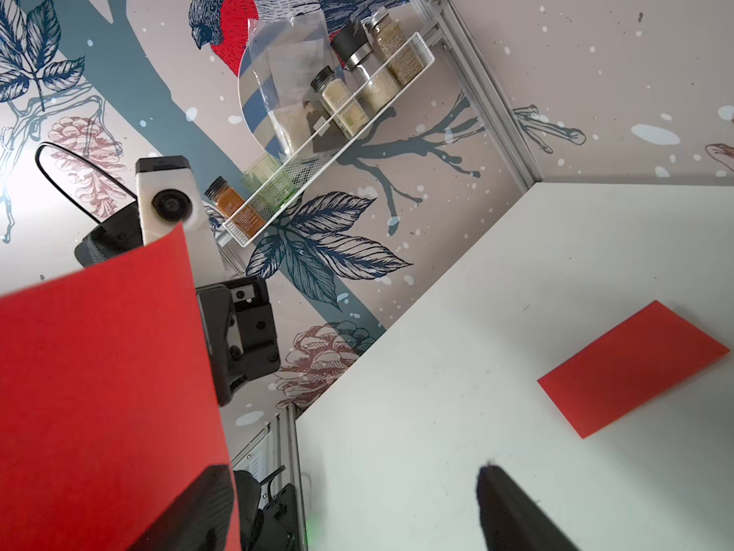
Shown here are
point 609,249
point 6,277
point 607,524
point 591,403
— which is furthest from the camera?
point 6,277

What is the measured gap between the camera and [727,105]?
0.45m

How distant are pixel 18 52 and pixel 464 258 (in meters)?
0.85

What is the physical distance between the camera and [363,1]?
65.4 centimetres

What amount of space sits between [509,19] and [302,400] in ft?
2.65

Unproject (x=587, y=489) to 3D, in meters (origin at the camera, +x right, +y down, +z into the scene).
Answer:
(0.202, 0.184, 0.325)

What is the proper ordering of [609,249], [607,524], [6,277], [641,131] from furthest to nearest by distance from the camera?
[6,277]
[641,131]
[609,249]
[607,524]

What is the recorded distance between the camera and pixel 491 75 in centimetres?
72.0

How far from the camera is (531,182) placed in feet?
2.63

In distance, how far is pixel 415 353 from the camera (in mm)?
627

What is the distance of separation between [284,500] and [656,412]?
0.52 m

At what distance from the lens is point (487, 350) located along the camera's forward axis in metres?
0.52

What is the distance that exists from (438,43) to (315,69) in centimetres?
27.4

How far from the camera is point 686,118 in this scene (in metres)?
0.49

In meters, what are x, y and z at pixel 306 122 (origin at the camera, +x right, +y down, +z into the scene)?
(-0.103, -0.241, 0.588)

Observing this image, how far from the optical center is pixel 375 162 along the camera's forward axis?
732 millimetres

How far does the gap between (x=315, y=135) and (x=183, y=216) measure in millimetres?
429

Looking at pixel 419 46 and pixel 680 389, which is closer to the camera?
pixel 680 389

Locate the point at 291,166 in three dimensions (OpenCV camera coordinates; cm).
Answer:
(-13.1, -17.4, 59.4)

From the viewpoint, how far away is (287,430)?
72.3 centimetres

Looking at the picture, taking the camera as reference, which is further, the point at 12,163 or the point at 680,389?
the point at 12,163

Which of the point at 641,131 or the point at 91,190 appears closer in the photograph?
the point at 641,131

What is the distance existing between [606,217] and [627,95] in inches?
6.53
